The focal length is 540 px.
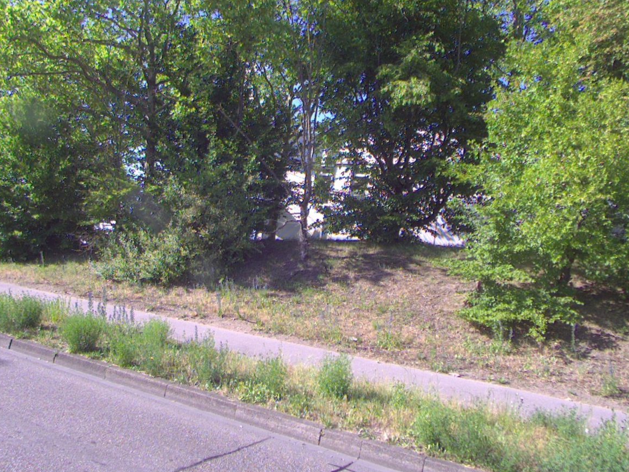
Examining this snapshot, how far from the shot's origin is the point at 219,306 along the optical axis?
11869mm

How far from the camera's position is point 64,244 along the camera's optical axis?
16.3m

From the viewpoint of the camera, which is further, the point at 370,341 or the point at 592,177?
the point at 370,341

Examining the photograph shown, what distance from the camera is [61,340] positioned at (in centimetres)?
755

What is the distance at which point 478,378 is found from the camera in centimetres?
863

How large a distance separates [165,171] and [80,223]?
2.91 metres

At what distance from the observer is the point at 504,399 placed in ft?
24.5

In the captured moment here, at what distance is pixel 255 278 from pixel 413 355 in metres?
5.40

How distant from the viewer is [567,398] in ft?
26.3

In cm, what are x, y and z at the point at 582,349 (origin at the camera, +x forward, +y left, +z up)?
(969, -464, -192)

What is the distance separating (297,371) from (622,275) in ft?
21.9

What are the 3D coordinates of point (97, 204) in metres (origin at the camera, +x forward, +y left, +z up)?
(15.39, 6.36, 0.88)

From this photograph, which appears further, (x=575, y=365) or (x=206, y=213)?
(x=206, y=213)

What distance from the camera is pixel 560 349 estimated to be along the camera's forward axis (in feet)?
31.9

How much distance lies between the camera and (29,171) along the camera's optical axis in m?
15.4

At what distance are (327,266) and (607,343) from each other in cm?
647

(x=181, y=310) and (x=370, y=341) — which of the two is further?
(x=181, y=310)

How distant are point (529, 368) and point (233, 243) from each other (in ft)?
27.0

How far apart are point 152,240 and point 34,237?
5072 millimetres

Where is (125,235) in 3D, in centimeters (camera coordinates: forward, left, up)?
(1450, 523, 2)

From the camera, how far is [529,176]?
9733mm

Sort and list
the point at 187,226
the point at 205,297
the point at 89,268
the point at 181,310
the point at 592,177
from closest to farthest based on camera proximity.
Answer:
the point at 592,177, the point at 181,310, the point at 205,297, the point at 187,226, the point at 89,268

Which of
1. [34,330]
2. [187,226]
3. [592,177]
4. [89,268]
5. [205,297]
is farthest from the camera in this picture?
[89,268]
